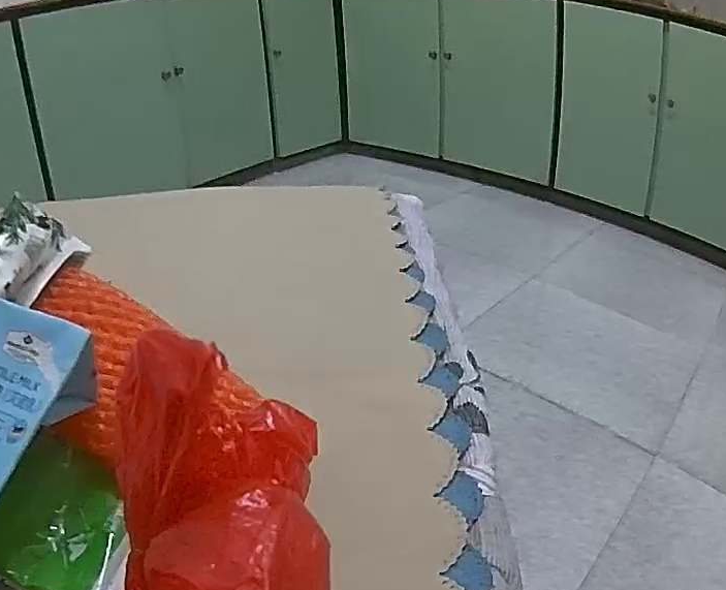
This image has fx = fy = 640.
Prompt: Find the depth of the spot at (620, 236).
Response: 206.7 cm

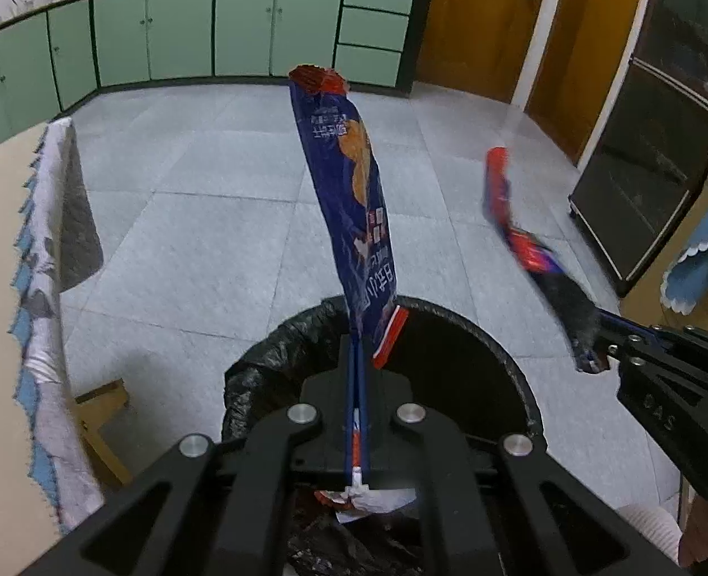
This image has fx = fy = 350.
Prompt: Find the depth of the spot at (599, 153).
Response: 103.2 cm

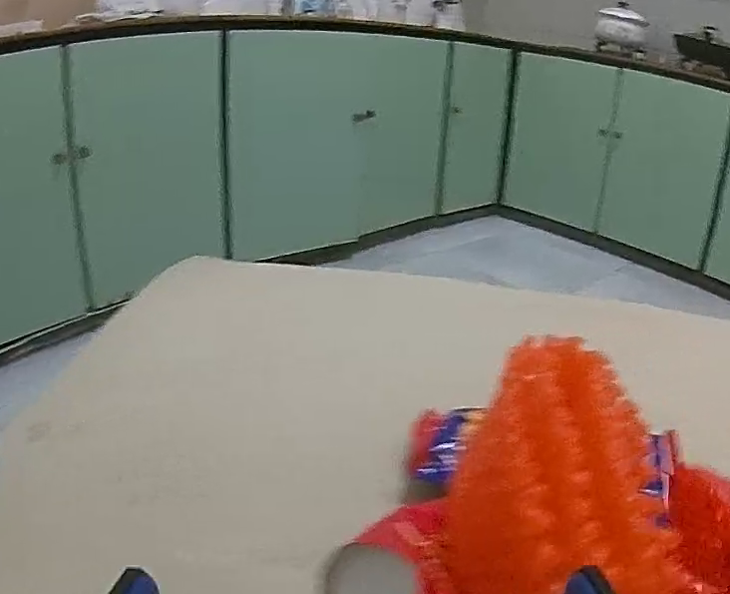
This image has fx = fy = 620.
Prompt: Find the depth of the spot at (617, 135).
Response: 221.9 cm

